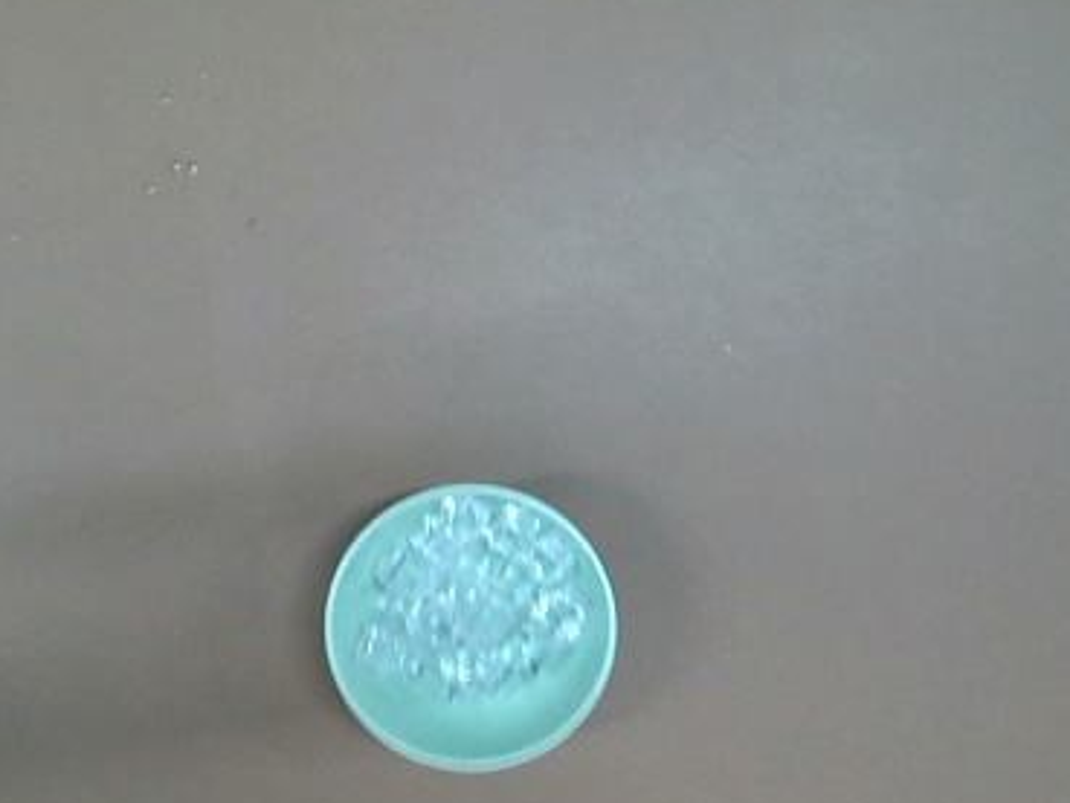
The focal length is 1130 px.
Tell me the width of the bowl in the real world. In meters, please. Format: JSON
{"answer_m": 0.135}

